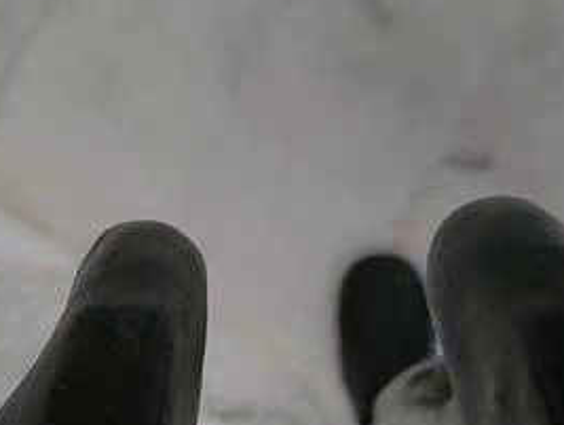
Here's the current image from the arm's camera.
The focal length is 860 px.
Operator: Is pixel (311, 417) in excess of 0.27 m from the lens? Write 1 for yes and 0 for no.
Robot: 1
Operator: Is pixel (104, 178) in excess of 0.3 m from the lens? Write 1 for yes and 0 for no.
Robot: 1
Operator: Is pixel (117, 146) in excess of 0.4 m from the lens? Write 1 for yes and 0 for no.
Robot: 1
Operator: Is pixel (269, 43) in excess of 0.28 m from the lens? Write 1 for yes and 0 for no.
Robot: 1
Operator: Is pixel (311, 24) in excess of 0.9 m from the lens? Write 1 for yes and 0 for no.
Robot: 0
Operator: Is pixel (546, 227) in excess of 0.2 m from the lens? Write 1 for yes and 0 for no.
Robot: 0
